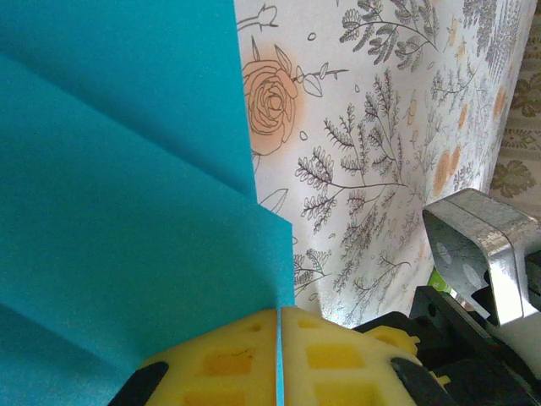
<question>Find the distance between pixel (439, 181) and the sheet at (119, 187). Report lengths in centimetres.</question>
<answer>26.6 cm</answer>
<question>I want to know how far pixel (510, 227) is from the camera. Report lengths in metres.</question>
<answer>0.114 m</answer>
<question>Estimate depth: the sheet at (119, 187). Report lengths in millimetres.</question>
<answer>57 mm</answer>
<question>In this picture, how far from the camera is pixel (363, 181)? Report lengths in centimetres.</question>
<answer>15.4 cm</answer>
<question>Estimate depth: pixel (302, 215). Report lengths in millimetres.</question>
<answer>120 mm</answer>
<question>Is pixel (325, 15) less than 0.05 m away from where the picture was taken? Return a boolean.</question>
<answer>False</answer>
